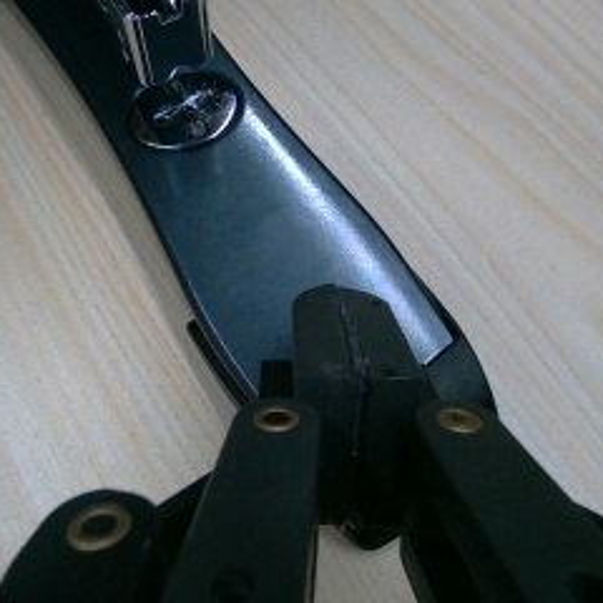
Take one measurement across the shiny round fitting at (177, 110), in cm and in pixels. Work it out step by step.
Real size ≈ 2.5 cm
Endpoints: (134, 110), (237, 110)
Apparent size = 237 − 134 = 103 px
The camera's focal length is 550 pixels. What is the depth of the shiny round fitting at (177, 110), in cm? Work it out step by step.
Depth = focal length × real size ÷ apparent size = 550 × 2.5 ÷ 103 = 13.3 cm
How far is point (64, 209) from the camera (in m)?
0.141
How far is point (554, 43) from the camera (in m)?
0.169
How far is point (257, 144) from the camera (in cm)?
13.2
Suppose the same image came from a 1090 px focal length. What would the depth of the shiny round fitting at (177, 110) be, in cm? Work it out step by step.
Depth = focal length × real size ÷ apparent size = 1090 × 2.5 ÷ 103 = 26.5 cm
